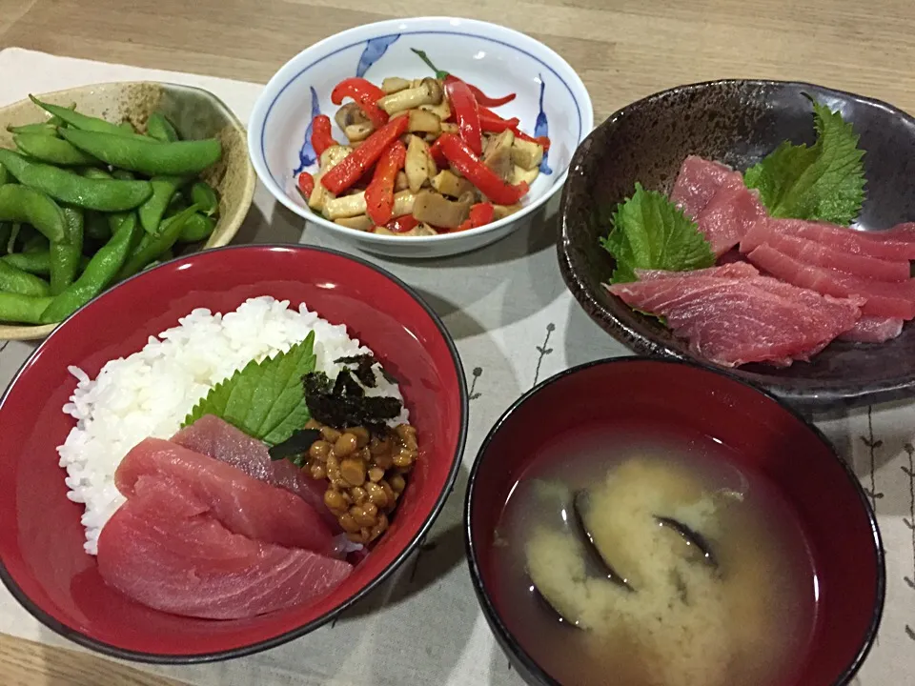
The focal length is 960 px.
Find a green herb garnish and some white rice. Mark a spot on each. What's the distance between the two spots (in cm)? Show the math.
Green herb garnish: pixel (264, 395), depth ≈ 33.6 cm
White rice: pixel (180, 388), depth ≈ 34.7 cm
Offset in the image plane ≈ 3.3 cm
Depth offset = 34.7 - 33.6 = 1.1 cm
Distance = sqrt(offset in the image plane^2 + depth offset^2) = sqrt(3.3^2 + 1.1^2) = 3.5 cm
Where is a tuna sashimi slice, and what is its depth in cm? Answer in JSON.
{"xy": [204, 563], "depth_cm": 30.2}
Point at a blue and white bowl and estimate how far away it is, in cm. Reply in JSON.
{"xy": [394, 57], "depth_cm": 46.7}
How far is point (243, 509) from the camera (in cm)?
30.5
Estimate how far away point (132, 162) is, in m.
0.422
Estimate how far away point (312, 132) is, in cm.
45.6
